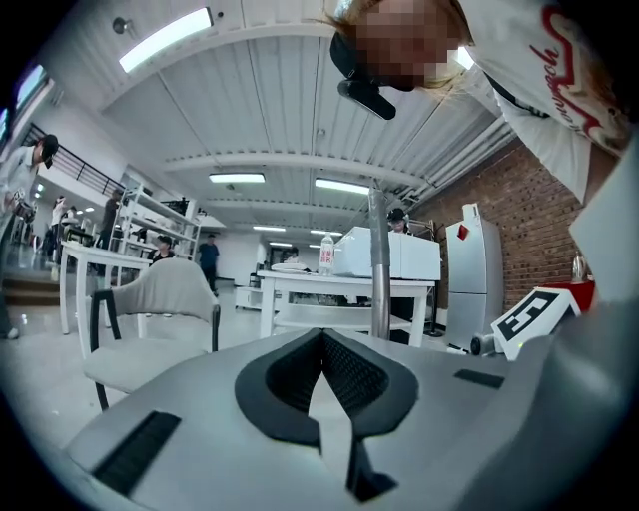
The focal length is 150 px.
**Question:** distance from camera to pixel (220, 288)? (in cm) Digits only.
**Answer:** 476.7

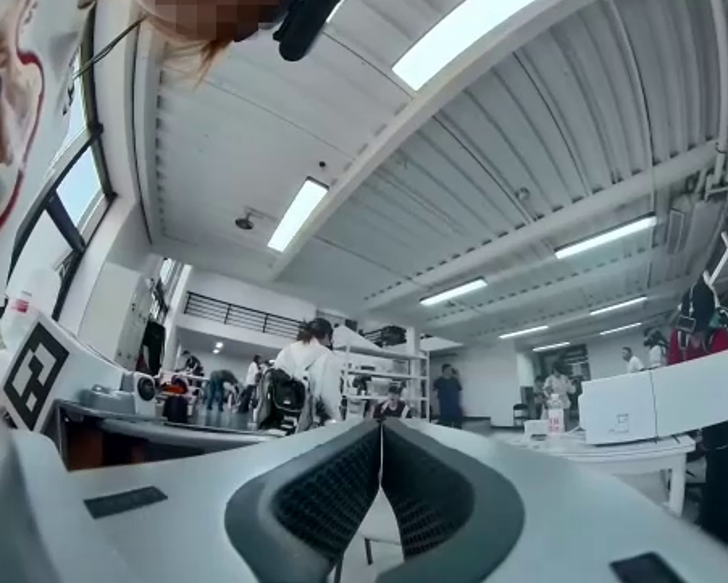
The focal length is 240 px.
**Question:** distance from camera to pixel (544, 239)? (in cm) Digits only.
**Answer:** 271.3

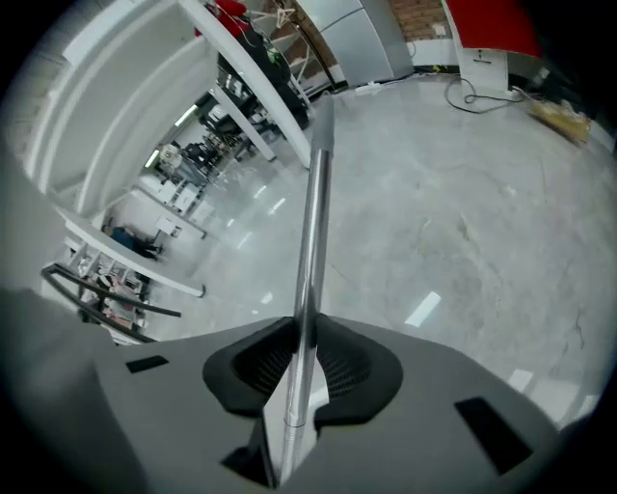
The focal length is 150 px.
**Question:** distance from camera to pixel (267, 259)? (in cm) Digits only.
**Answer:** 41.5

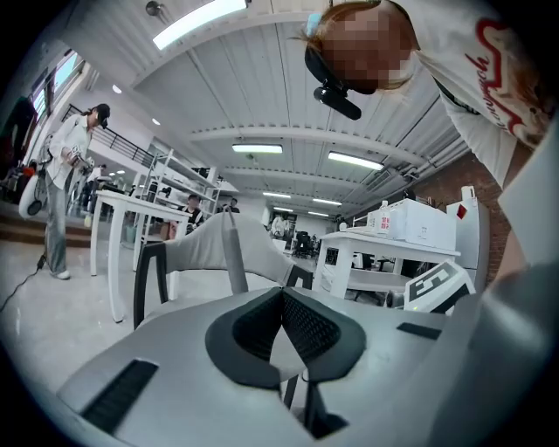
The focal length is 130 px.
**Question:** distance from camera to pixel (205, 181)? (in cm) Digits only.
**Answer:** 327.6

